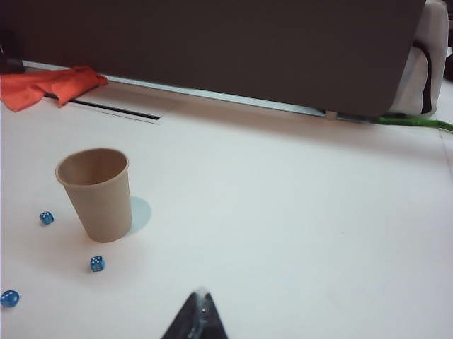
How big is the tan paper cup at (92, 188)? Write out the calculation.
Physical span ≈ 10.7 cm
Opposite edges: (90, 149), (96, 241)
Apparent span = √((96 - 90)² + (241 - 149)²) = 92 px
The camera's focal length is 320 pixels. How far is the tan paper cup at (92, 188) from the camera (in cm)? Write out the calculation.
Distance = focal length · physical span / apparent span = 320 · 10.7 / 92 = 37.2 cm
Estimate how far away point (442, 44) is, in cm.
57.2
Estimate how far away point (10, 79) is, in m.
0.714
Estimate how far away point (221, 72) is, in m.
0.659
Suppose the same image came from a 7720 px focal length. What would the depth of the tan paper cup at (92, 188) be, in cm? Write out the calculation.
Distance = focal length · physical span / apparent span = 7720 · 10.7 / 92 = 897.9 cm
